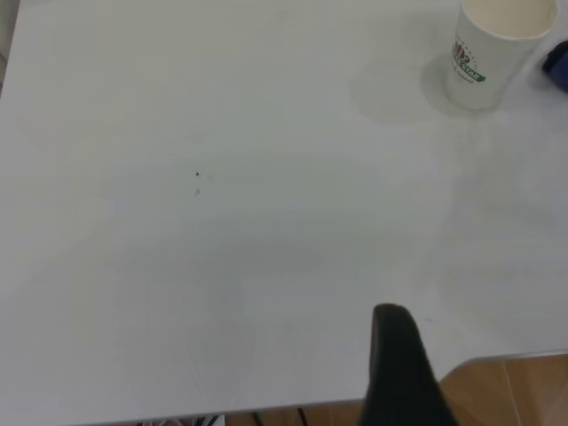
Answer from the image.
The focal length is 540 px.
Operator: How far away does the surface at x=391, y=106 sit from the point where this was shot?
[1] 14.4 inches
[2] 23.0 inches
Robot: 2
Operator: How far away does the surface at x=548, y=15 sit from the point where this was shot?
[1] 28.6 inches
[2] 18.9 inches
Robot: 2
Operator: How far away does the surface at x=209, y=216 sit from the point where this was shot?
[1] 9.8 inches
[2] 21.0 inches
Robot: 2
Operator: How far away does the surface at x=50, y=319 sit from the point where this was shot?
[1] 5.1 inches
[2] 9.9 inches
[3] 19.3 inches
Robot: 3
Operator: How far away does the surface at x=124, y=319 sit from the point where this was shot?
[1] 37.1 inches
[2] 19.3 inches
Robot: 2
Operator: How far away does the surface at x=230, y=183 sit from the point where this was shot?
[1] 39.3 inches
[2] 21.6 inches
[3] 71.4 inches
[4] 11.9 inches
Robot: 2
